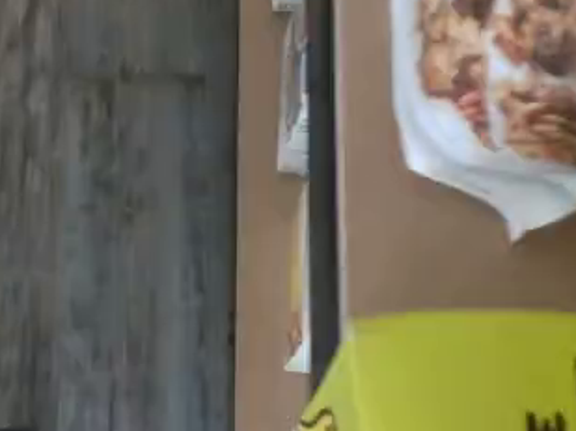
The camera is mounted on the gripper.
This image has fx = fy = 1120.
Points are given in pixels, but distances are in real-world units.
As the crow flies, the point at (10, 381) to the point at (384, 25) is 75.3 cm.
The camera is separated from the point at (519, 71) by 24.8 cm.
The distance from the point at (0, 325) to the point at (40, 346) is 4.0 cm.
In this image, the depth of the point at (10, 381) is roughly 98.9 cm.
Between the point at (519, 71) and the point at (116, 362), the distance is 79.9 cm.
